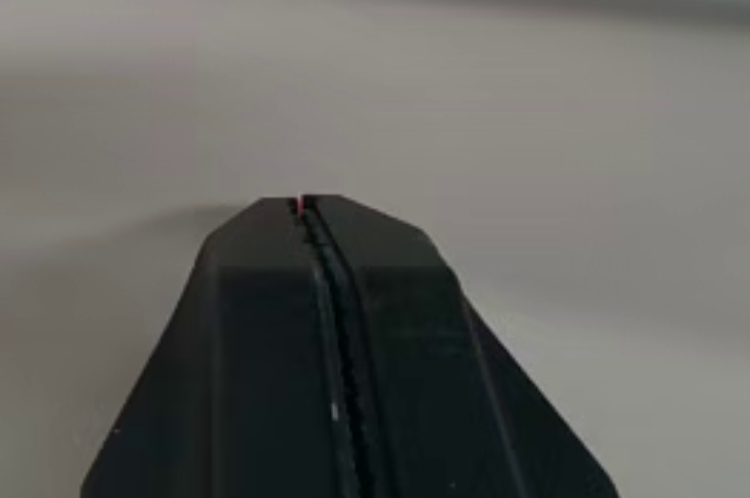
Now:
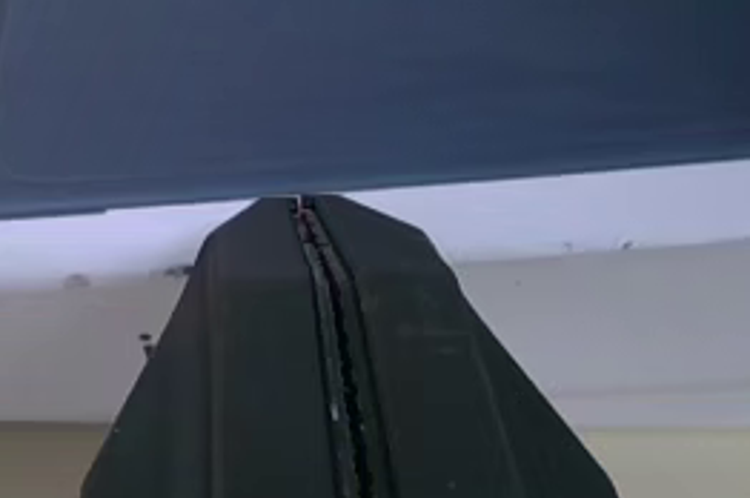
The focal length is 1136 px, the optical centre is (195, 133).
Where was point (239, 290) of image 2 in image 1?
on the gripper
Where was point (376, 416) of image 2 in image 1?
on the gripper
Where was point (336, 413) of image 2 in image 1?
on the gripper
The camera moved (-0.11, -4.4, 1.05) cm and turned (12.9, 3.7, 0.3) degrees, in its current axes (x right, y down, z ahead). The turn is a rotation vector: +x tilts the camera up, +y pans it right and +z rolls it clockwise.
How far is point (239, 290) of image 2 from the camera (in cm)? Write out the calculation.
Match in image 1: it moves with the camera, so can't triangulate
Depth by eye ~ 7.6 cm
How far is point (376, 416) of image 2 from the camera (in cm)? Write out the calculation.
Match in image 1: it moves with the camera, so can't triangulate
Depth by eye ~ 6.6 cm
